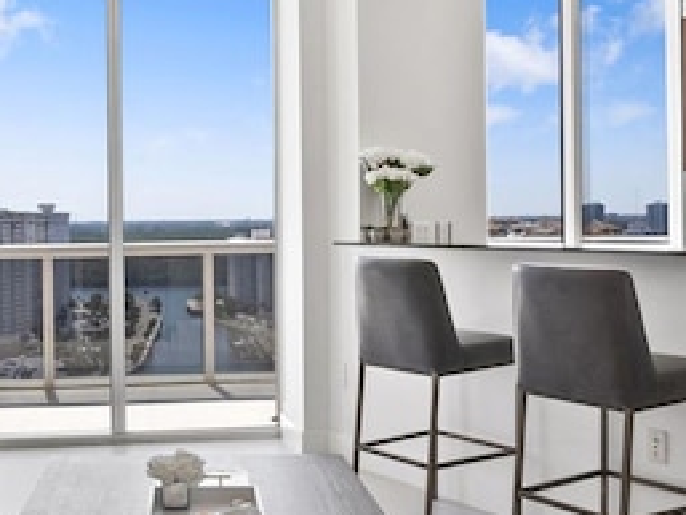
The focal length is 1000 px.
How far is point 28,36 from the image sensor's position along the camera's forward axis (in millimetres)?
4982

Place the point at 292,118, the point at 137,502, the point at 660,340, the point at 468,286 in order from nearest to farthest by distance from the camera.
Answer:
the point at 137,502 < the point at 660,340 < the point at 468,286 < the point at 292,118

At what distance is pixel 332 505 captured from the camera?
2611mm

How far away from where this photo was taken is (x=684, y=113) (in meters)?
6.00

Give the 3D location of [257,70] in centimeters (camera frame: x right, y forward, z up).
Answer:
(-46, 535, 100)

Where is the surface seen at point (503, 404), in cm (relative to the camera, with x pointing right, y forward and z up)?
(59, 406, -57)

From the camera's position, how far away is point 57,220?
5.07m

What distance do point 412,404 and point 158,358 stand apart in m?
1.55

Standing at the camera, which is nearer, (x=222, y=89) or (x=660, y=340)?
(x=660, y=340)

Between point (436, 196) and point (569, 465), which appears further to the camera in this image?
point (436, 196)

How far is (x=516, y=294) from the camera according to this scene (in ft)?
11.1

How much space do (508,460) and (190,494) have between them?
1.86 m

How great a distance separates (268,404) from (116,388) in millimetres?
912

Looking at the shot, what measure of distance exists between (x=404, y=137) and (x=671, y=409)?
6.09 feet

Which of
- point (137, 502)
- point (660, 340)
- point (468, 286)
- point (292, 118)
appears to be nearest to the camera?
point (137, 502)

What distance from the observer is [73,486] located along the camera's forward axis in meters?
2.68

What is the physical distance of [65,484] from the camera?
106 inches

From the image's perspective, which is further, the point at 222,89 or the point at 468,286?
the point at 222,89

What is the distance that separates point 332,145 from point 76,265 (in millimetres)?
1478

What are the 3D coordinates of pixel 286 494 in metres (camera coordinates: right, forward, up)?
(-0.15, 2.69, -0.63)

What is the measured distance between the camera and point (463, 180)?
5009mm

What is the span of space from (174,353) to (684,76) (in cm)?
322

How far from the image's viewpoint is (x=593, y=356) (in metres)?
3.13
